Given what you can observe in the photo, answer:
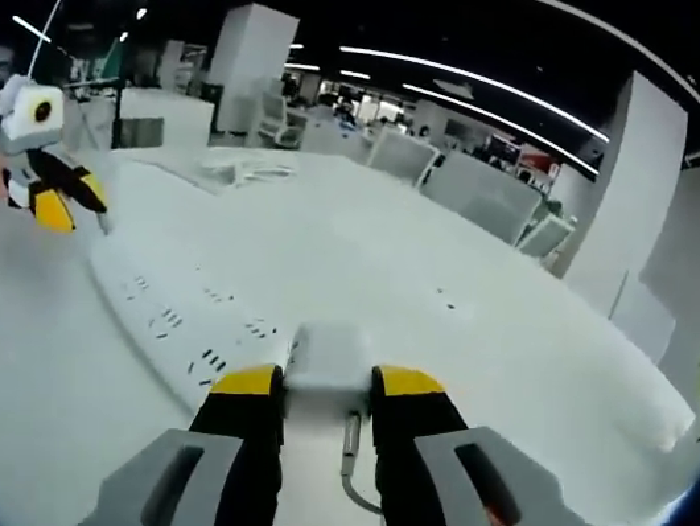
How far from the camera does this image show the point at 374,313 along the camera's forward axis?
30.2 cm

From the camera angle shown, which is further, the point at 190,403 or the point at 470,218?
the point at 470,218

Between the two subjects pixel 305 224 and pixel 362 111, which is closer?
pixel 305 224

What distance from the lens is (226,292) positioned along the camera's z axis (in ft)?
0.810

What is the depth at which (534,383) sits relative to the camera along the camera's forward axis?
27.5 centimetres

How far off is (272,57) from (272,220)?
4644 mm

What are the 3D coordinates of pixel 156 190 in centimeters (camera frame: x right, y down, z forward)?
(-30.9, -11.3, 36.0)

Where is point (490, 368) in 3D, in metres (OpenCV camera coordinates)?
(0.164, 0.123, 0.280)

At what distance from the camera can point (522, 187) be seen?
870 millimetres

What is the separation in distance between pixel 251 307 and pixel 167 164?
1.416ft

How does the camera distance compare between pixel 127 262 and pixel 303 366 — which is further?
pixel 127 262

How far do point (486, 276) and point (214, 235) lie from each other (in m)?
0.488

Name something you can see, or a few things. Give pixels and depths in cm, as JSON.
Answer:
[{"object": "white charger", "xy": [329, 356], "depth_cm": 11.6}, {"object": "strip", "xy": [173, 308], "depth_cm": 19.9}]

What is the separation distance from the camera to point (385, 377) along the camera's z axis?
0.330ft

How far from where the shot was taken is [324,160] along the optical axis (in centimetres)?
94.0

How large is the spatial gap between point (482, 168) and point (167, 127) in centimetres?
203.4

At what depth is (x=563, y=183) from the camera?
335.9 centimetres

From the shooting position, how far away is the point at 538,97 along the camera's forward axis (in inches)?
116.20
